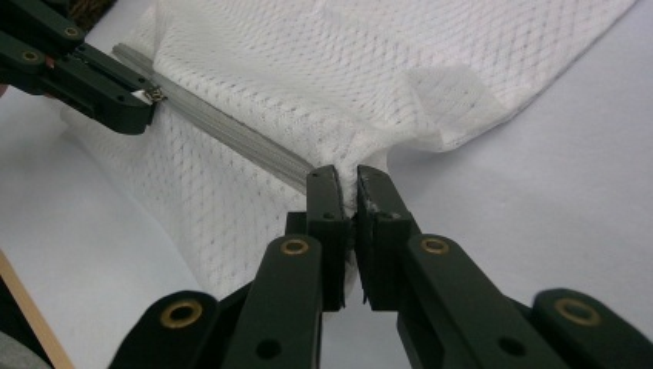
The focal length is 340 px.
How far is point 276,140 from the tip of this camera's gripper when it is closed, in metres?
0.042

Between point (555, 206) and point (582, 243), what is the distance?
1.7 cm

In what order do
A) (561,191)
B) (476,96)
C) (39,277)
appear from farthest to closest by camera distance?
1. (39,277)
2. (476,96)
3. (561,191)

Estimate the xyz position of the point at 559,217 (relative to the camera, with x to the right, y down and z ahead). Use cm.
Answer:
(9.8, 1.4, 14.0)

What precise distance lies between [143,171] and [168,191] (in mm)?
31

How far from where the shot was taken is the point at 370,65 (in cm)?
19.3

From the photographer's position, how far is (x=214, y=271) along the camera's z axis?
0.525ft

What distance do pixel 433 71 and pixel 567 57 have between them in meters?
0.062

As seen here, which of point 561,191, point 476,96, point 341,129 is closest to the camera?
point 341,129

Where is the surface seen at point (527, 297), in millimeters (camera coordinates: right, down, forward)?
(81, 45, 133)

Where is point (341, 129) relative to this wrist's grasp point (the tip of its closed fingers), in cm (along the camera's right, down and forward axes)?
(-0.3, -2.6, 0.9)

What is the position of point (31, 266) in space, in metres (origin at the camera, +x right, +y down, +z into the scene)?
(-0.200, 0.056, 0.226)

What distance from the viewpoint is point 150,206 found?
0.206 m

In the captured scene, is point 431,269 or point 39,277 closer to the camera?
point 431,269

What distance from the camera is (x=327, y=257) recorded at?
78 mm

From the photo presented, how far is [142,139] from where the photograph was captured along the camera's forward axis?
195 mm

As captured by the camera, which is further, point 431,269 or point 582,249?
point 582,249

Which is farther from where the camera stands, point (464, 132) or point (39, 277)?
point (39, 277)

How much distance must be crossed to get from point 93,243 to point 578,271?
264mm

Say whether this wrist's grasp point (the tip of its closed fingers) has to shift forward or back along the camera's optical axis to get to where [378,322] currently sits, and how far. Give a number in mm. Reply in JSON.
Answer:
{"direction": "forward", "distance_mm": 34}

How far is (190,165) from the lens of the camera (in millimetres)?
167

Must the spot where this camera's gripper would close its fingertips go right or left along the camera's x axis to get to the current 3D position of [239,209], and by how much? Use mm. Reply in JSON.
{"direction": "left", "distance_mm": 48}

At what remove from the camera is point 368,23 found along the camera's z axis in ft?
0.673

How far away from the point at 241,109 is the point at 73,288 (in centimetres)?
17.0

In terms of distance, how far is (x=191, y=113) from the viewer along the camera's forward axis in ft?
0.533

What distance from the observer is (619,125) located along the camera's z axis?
0.475 feet

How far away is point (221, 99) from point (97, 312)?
0.496ft
